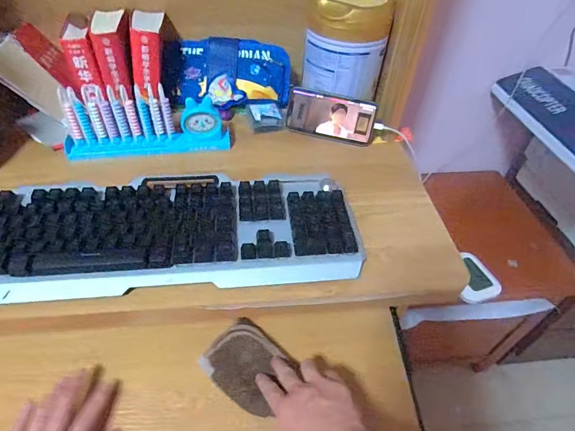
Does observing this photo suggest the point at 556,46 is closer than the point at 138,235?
No

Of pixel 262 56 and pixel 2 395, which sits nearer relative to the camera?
pixel 2 395

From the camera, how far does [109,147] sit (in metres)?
0.583

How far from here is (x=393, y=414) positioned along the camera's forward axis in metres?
0.445

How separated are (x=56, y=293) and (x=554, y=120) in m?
0.865

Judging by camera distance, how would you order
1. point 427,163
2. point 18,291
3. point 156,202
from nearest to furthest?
point 18,291 < point 156,202 < point 427,163

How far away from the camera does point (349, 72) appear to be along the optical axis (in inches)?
23.39

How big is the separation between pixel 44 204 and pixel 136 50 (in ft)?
0.883

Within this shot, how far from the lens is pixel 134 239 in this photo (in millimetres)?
426

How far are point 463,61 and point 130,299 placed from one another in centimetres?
89.7

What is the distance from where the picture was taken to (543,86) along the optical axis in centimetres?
76.8

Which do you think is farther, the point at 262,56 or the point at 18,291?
the point at 262,56

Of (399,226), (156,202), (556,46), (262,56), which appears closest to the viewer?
(156,202)

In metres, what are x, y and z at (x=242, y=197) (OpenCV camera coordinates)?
(-0.058, -0.023, 0.484)

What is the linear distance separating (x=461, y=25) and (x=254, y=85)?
1.810 feet

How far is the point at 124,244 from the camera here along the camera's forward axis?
1.384 feet

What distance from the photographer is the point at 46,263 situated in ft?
1.315

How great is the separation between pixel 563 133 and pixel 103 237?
789mm

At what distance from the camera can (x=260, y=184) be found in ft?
1.628

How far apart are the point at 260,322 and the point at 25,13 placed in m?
0.635

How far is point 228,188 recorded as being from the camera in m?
0.491

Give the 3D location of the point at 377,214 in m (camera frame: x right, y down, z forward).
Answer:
(0.125, -0.002, 0.521)

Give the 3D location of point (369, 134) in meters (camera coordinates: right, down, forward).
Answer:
(0.135, -0.134, 0.618)
